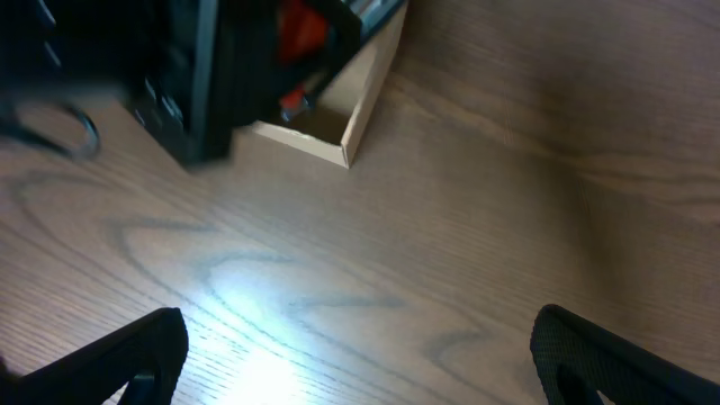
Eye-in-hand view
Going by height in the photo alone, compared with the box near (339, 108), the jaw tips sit lower.
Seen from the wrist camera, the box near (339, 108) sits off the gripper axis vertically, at 4 millimeters up.
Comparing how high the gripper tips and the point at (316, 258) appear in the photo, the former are lower.
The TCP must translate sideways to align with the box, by 20 millimeters left.
